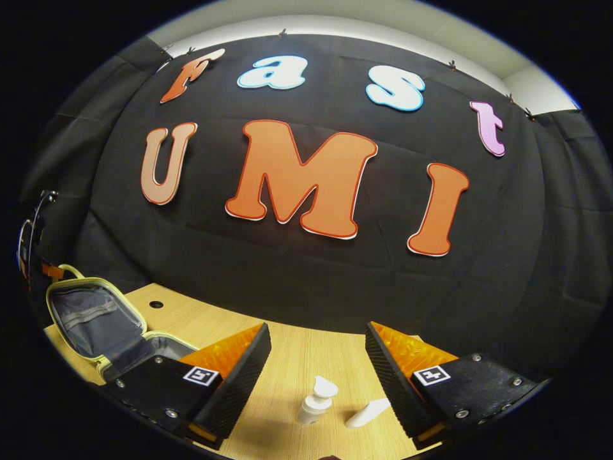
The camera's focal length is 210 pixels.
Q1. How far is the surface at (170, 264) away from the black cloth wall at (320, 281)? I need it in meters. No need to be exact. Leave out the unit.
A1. 0.52

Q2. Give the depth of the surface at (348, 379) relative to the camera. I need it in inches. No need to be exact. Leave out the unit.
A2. 15

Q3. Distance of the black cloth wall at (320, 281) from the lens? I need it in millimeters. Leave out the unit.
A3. 565

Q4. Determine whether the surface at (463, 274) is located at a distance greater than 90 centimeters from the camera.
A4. No.

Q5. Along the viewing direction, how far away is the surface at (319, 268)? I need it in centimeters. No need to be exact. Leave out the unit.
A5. 55

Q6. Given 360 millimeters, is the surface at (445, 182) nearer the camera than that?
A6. No.

